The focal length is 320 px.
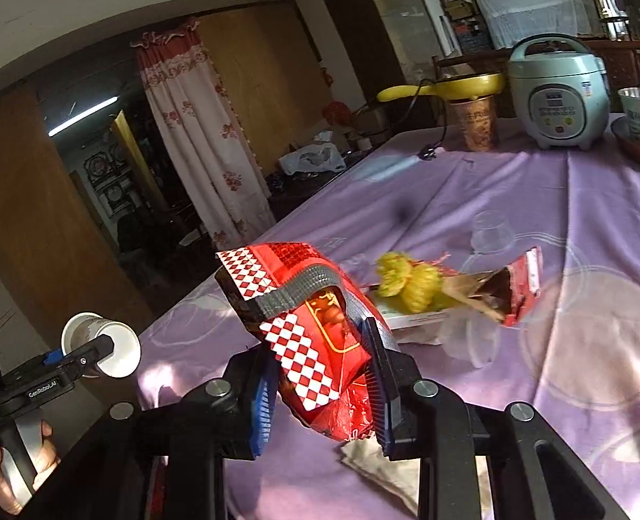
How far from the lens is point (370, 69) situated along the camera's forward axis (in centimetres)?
222.6

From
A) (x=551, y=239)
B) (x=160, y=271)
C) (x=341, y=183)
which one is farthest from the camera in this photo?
(x=160, y=271)

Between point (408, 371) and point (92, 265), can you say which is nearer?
point (408, 371)

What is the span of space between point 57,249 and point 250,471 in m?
1.676

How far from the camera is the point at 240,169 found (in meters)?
1.967

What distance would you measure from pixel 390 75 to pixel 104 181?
4733mm

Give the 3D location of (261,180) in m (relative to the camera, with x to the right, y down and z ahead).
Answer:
(-0.391, -0.532, 2.098)

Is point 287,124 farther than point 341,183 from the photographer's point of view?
Yes

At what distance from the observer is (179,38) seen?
1.519 metres

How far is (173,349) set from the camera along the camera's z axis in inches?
15.73

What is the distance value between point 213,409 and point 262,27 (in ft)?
8.613

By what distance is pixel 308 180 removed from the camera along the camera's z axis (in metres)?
2.073

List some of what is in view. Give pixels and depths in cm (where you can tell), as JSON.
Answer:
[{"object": "brown cup", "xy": [474, 125], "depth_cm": 56.8}, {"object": "red snack bag", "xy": [316, 335], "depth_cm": 10.4}, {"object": "red carton", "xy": [516, 293], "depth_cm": 19.7}, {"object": "rice cooker", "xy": [558, 99], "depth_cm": 38.6}, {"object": "yellow pan", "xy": [448, 85], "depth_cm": 54.1}, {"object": "clear plastic cup", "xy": [474, 340]}]

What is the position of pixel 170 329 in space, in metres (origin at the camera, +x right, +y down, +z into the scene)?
(-0.225, 0.107, 0.446)

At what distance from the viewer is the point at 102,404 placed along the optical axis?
1.154m

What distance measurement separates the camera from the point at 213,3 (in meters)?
1.519

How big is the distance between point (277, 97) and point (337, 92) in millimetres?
637

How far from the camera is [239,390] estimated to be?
0.277 feet
